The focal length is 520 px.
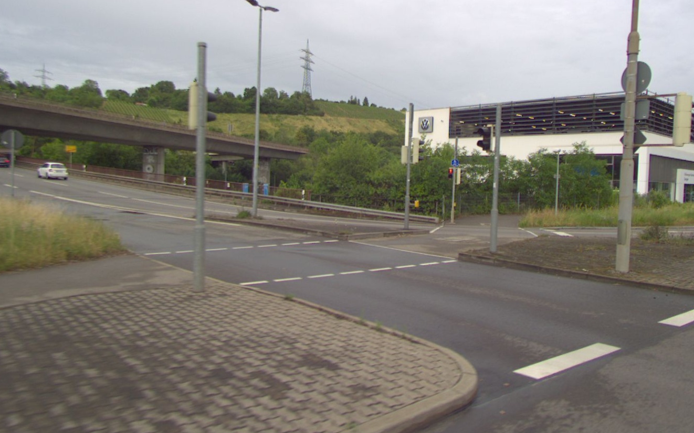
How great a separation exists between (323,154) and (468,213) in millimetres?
9774

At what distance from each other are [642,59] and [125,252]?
35.2 feet

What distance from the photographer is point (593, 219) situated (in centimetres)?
2821

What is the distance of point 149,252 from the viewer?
37.6 feet

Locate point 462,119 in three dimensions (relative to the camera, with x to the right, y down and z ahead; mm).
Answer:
(17410, -14069, 77733)

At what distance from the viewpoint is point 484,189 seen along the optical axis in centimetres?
3373

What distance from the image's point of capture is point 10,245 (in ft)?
29.2

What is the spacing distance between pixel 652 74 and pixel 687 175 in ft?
225

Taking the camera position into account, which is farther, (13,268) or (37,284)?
(13,268)

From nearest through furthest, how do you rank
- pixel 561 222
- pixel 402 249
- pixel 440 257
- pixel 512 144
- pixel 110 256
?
pixel 110 256 < pixel 440 257 < pixel 402 249 < pixel 561 222 < pixel 512 144

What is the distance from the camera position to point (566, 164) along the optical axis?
34.5m

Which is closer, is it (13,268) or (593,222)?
(13,268)

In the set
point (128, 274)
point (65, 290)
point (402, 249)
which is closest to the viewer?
point (65, 290)

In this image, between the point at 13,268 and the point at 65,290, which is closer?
the point at 65,290

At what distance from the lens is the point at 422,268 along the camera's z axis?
10.1m

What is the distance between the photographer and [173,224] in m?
18.2

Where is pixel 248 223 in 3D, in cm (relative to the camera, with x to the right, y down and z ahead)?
(-352, 24, 1876)

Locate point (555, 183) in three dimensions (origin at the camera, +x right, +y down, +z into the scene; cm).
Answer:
(1433, -217, 3540)

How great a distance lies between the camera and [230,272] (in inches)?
362

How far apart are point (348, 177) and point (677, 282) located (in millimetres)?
24536

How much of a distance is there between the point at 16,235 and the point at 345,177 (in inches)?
939

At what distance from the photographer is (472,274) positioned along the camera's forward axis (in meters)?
9.56

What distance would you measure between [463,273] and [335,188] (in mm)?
24113
